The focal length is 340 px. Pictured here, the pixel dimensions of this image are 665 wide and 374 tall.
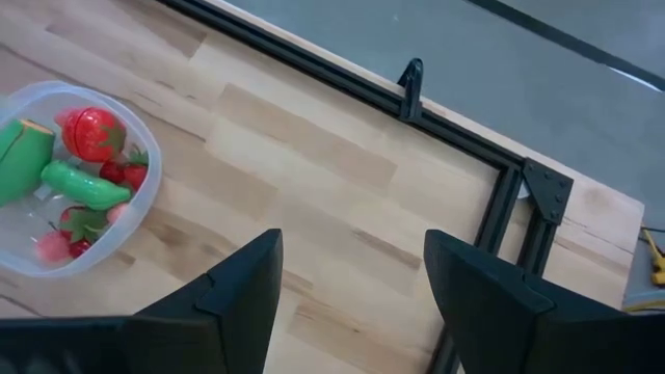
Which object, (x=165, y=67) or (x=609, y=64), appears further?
(x=609, y=64)

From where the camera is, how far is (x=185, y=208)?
36.3cm

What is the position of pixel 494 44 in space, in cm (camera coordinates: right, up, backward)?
(68.4, 60.2, -140.9)

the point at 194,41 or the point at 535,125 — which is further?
the point at 535,125

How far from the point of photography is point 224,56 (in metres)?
0.40

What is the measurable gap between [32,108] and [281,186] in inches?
10.17

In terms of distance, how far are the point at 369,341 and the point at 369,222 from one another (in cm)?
12.4

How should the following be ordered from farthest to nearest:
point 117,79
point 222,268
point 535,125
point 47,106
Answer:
point 535,125 → point 117,79 → point 47,106 → point 222,268

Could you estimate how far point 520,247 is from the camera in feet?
1.26

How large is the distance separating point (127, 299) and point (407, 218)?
30.6cm

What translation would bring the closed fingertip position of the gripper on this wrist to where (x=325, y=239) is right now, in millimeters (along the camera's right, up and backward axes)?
(-17, -38, -261)

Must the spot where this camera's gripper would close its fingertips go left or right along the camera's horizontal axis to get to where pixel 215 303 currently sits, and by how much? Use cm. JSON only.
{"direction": "left", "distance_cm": 3.1}

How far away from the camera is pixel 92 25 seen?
398 millimetres

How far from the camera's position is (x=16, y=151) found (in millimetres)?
311

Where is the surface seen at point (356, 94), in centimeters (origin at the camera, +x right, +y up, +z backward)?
(3.0, 11.1, -40.1)

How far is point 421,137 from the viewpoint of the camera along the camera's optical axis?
40.4 centimetres

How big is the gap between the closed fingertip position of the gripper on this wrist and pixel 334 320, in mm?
272

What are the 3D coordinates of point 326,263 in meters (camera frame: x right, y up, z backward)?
(-0.005, -0.082, -0.365)

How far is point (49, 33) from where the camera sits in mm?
391

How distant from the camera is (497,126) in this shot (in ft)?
4.33

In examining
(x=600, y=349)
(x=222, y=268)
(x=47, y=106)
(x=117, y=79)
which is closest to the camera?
(x=600, y=349)

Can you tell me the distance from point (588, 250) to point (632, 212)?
8.1 centimetres

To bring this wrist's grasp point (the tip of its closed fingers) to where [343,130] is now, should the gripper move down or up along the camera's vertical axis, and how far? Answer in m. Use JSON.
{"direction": "up", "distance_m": 0.085}

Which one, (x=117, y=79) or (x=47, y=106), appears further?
(x=117, y=79)

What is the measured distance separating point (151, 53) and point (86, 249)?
232 millimetres

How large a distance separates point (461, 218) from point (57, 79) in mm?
487

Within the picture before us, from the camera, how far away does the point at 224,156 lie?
1.245 feet
